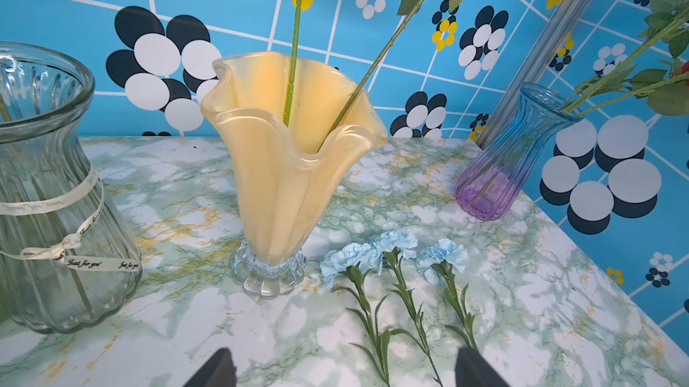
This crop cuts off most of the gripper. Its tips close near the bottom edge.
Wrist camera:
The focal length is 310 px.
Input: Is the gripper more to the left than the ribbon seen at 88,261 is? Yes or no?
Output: no
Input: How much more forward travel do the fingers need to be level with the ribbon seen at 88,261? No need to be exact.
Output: roughly 13cm
